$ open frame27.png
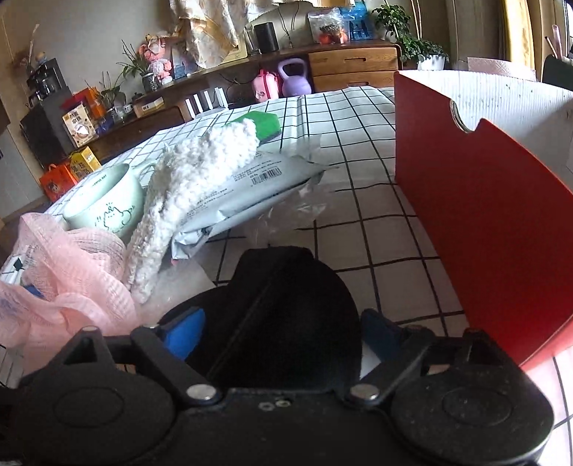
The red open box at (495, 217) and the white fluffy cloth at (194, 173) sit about 19 cm from each other.
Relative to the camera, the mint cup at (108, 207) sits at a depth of 20 cm.
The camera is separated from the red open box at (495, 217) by 9 cm.
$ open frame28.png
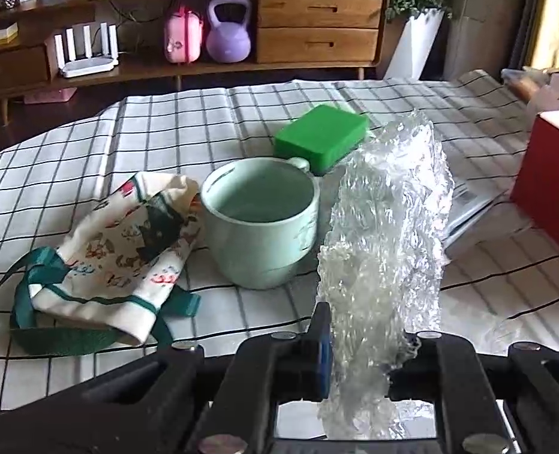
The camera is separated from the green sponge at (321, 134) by 47 cm.
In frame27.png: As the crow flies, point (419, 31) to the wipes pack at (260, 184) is 166 cm.
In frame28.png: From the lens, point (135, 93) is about 171 cm away.
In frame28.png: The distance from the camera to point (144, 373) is 8 cm.
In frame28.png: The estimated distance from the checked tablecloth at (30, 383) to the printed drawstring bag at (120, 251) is 13 cm.
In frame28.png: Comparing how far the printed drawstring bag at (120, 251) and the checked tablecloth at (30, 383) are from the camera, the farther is the printed drawstring bag.
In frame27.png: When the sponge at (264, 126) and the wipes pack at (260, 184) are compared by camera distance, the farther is the sponge.
